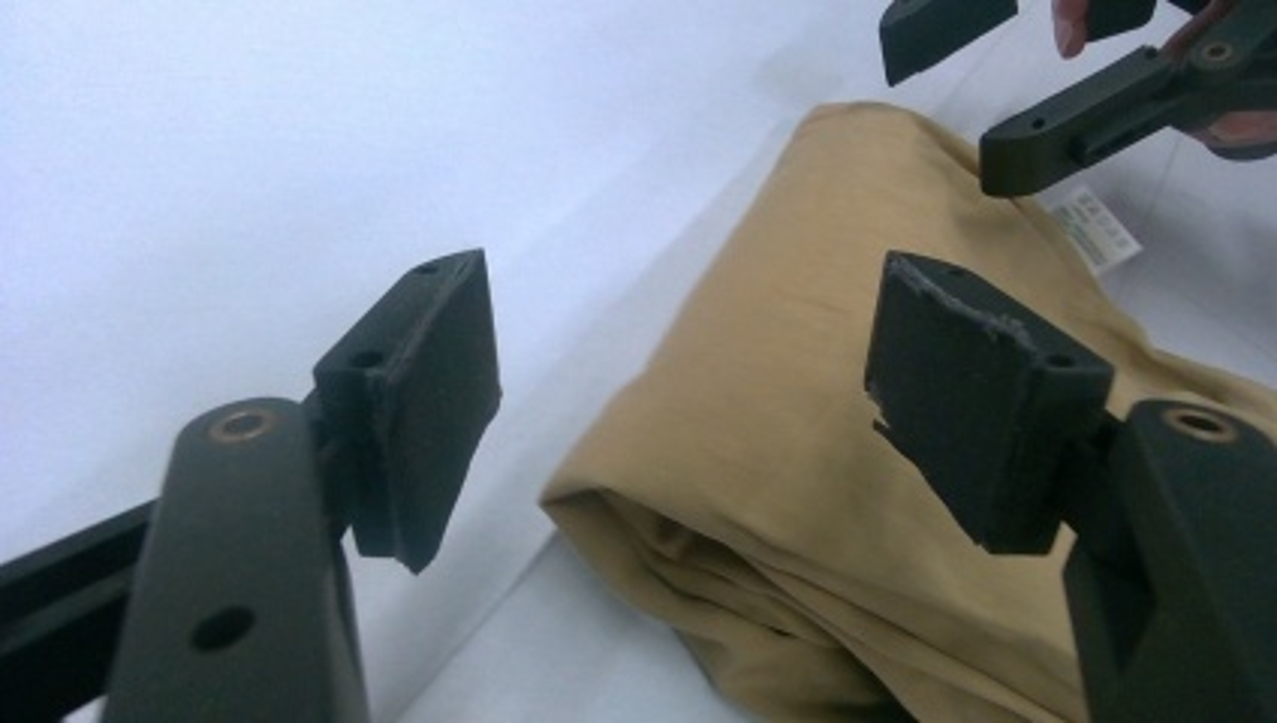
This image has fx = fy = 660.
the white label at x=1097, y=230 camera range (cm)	19
